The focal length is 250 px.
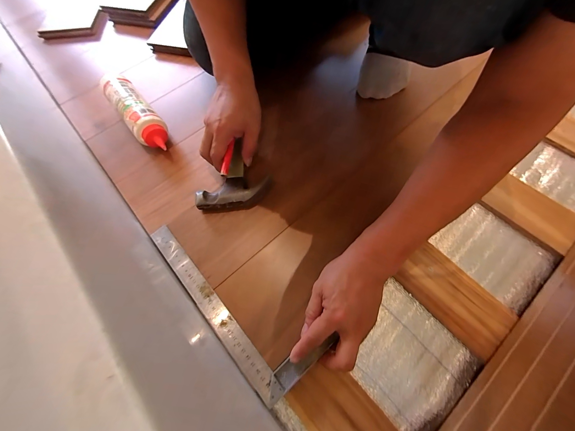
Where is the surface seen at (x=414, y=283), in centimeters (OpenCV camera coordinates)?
(18.9, 10.1, 37.2)

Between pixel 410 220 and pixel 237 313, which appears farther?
pixel 237 313

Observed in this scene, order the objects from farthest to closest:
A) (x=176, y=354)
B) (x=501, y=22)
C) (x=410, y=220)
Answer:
(x=176, y=354), (x=410, y=220), (x=501, y=22)

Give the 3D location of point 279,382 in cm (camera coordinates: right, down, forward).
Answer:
(-0.9, 20.6, 30.8)

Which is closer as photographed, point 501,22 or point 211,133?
point 501,22

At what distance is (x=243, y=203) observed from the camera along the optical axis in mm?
404

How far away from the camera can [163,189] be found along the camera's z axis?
0.44 m

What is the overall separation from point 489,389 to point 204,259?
393mm

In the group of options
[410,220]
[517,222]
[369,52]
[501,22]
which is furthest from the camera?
[369,52]

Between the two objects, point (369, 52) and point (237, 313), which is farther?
point (369, 52)

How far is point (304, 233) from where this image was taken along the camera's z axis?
39.0cm

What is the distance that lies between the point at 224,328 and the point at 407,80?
1.840 ft

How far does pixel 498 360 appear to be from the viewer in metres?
0.31

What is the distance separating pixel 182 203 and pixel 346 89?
403mm

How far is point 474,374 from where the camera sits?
1.060ft

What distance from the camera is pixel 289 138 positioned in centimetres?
47.2

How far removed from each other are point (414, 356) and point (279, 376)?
0.18 metres

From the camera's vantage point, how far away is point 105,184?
0.44 meters

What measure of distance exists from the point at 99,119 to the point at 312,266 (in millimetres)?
528

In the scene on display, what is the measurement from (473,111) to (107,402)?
399mm

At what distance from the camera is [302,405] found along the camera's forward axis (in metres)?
0.32

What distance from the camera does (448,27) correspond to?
7.10 inches

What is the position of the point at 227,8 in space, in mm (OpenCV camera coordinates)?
(-85, -294, 355)
